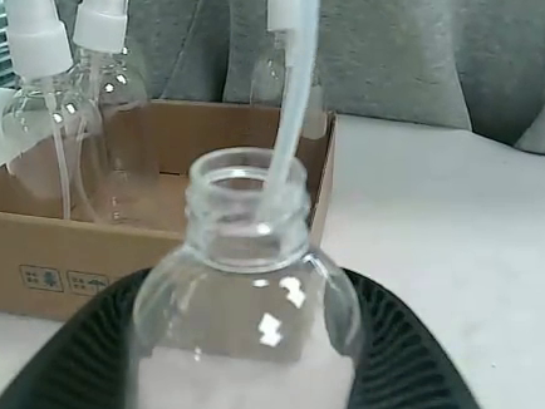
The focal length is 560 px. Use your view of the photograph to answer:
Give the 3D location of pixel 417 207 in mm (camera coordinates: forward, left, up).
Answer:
(380, -97, -2)

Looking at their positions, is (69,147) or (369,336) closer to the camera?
(369,336)

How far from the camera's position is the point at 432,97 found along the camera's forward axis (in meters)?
0.485

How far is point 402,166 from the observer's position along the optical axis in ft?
1.427

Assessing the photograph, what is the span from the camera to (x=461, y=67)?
461mm

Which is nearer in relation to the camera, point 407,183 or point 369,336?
point 369,336

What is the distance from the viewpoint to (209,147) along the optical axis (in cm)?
41.7

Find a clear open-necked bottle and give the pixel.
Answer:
[239,378]

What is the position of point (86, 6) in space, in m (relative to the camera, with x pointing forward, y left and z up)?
(0.278, 0.093, 0.098)

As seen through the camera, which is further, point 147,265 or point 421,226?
point 421,226

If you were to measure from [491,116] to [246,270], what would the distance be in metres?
0.435

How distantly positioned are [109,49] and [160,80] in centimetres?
27.1

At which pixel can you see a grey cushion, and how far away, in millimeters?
(451, 0), 423 millimeters

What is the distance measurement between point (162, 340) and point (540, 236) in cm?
30.1

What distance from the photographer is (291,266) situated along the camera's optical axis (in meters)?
0.114

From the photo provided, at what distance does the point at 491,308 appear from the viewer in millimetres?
291

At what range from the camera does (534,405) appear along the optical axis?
0.238m

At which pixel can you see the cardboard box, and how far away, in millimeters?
(13, 251), 252 millimeters

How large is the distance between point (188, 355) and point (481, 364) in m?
0.189

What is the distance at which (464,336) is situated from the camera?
27.3 centimetres
